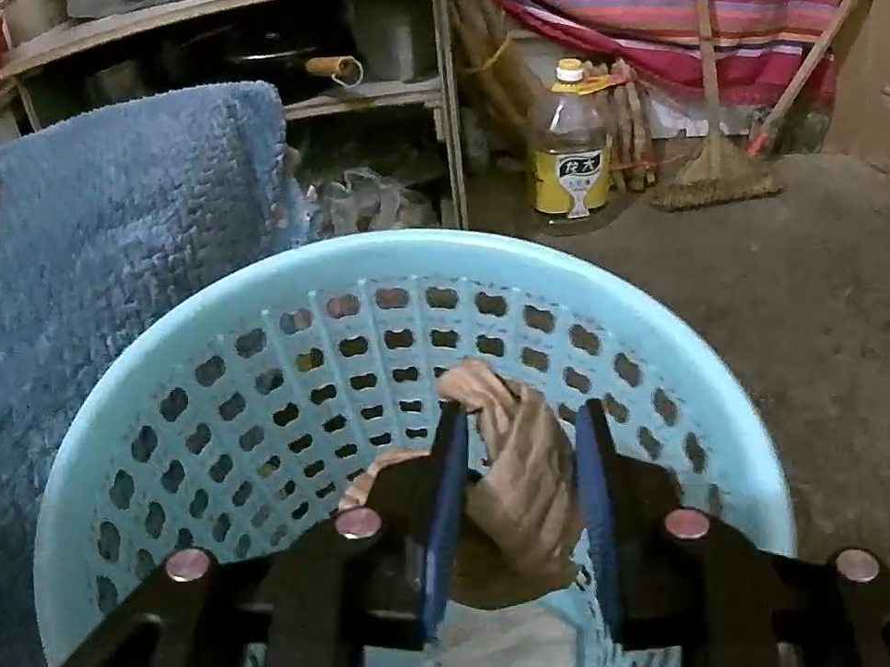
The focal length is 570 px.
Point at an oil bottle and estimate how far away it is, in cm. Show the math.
Pixel: (570, 137)
Opposite edges: (570, 57), (570, 231)
Span in the image = 231 - 57 = 174 px
Real span ≈ 33.9 cm
Distance from the camera = focal length × real span / span in the image = 570 × 33.9 / 174 = 111.1 cm
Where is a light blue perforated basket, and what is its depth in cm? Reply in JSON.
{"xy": [230, 426], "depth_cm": 24.0}
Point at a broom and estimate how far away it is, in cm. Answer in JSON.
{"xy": [719, 175], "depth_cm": 122.6}
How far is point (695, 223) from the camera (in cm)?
116.2
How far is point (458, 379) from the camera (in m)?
0.127
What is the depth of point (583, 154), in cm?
105.0
